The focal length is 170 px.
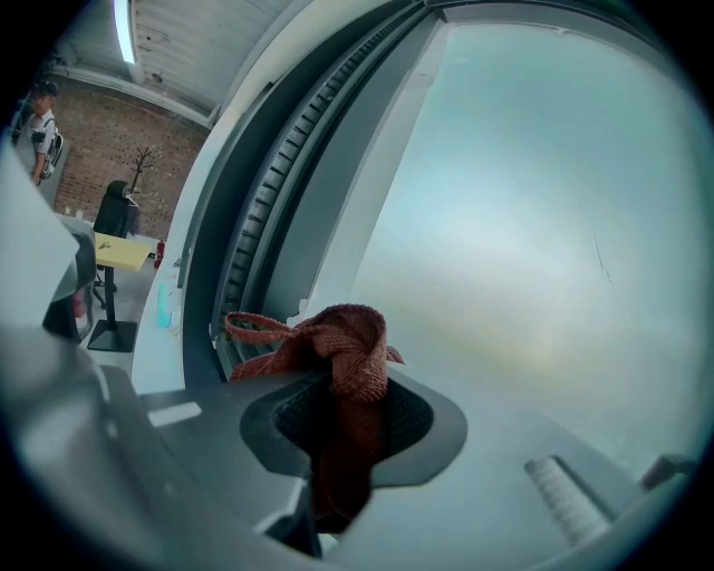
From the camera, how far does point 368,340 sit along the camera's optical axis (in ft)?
0.288

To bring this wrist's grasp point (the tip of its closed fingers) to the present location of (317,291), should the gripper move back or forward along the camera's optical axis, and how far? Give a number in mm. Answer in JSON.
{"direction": "forward", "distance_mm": 74}

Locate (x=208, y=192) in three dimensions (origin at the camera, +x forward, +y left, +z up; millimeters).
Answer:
(117, 137, 81)

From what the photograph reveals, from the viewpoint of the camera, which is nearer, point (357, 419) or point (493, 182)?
point (357, 419)

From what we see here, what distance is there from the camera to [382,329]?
3.36 inches

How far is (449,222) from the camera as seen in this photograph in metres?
0.116

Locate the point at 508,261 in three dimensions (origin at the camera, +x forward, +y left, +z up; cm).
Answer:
(9.0, -10.2, 1.2)

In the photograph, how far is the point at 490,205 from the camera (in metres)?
0.099

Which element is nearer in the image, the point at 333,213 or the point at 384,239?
the point at 384,239

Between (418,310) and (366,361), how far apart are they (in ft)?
0.202

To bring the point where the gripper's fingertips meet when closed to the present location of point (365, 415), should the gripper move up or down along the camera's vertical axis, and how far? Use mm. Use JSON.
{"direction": "down", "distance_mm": 20}

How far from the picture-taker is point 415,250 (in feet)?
0.423

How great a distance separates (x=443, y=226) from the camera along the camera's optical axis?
4.67 inches

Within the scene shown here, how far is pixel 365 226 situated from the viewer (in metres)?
0.159

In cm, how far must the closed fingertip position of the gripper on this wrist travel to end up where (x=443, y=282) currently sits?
8.7

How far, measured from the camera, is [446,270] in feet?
0.372

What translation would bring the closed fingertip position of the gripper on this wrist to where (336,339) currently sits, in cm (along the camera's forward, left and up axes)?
(-1.9, 0.3, 2.0)

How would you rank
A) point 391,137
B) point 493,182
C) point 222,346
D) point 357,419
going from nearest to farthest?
point 357,419 → point 493,182 → point 222,346 → point 391,137

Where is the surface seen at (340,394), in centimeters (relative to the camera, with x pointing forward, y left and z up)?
(7.7, 0.7, -5.9)

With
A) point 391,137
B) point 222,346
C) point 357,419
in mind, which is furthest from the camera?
point 391,137

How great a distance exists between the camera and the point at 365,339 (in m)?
0.088

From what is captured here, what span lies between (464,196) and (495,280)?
0.224 feet

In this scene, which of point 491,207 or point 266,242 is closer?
point 491,207

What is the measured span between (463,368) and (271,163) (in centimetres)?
21.5

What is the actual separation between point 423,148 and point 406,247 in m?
0.105

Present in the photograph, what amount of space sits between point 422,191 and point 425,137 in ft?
0.226

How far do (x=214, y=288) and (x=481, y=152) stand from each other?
0.276 m
